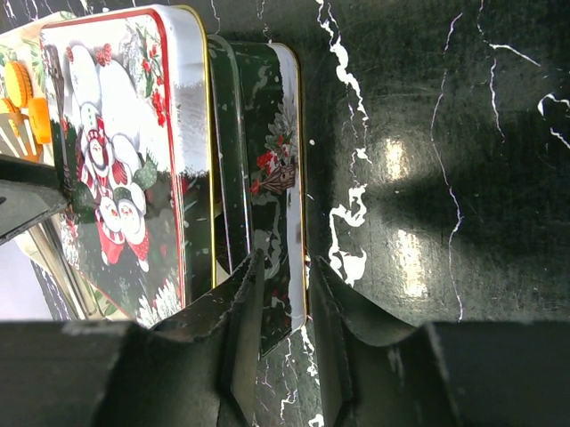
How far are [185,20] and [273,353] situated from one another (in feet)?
0.705

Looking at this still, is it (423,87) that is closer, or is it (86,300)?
(423,87)

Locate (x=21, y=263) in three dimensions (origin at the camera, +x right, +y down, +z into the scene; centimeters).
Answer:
(-52.2, 9.1, 67.4)

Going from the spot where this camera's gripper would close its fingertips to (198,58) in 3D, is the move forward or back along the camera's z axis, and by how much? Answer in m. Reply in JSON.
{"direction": "back", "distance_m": 0.020}

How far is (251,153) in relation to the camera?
6.06 inches

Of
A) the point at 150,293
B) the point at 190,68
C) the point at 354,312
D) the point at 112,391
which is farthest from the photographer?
the point at 150,293

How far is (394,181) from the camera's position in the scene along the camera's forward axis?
15.6 centimetres

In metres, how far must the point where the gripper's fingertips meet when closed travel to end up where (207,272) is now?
0.037

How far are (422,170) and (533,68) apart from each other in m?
0.051

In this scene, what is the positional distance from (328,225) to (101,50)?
0.457ft

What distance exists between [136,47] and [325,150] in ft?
0.308

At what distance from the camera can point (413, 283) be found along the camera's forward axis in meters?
0.165

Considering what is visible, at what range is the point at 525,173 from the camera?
124 millimetres

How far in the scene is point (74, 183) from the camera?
0.232 metres

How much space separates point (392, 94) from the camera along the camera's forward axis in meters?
0.146

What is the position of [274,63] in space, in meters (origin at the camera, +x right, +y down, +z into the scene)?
(-0.006, -0.068, 0.154)

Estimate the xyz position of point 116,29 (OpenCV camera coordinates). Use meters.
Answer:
(-0.074, -0.080, 0.148)

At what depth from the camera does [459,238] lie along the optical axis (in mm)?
146

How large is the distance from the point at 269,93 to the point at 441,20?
0.072 meters

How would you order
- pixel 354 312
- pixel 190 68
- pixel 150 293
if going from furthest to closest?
pixel 150 293 → pixel 190 68 → pixel 354 312

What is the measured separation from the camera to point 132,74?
0.146m

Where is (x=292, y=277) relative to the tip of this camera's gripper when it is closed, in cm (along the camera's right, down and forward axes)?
(0.4, 1.4, 4.4)

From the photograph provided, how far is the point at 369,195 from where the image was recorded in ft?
0.545

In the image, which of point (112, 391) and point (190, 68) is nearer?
point (112, 391)

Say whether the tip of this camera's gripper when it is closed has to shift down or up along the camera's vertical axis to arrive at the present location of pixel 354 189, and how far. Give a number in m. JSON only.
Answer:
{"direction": "up", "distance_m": 0.033}

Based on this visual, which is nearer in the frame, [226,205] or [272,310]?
[226,205]

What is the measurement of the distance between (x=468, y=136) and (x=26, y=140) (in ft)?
1.484
